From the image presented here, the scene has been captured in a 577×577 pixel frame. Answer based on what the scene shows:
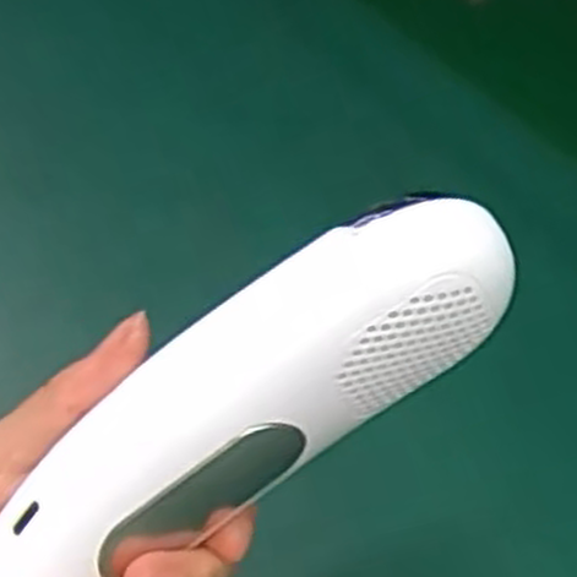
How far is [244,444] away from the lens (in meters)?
0.24

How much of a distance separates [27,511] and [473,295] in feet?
0.39

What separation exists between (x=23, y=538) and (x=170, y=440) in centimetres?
4.3

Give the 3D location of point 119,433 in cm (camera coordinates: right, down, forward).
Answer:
(-4.2, 3.5, 23.7)

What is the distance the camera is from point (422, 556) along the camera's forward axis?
1.145 ft

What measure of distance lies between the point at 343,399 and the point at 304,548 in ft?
0.40

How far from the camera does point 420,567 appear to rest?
0.35 metres

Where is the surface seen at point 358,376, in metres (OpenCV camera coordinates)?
(0.016, 0.021, 0.240)

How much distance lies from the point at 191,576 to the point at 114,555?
0.02 m

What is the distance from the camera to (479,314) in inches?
9.74

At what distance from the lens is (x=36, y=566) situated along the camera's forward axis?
0.759 ft

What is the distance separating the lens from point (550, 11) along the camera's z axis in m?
0.57

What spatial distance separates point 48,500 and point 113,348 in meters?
0.04

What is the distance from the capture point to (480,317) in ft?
0.82

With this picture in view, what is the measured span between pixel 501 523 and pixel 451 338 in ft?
0.44

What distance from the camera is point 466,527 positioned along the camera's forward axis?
356mm

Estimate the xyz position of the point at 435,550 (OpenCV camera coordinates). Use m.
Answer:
(0.049, 0.090, 0.350)

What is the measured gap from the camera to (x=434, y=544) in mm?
351
